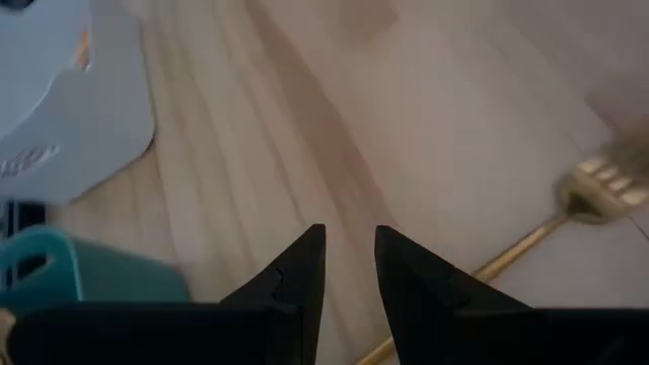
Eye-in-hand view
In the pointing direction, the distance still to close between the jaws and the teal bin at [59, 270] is 7cm.
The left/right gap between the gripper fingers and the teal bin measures 17cm to the left.
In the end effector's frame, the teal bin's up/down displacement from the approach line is 6cm down.
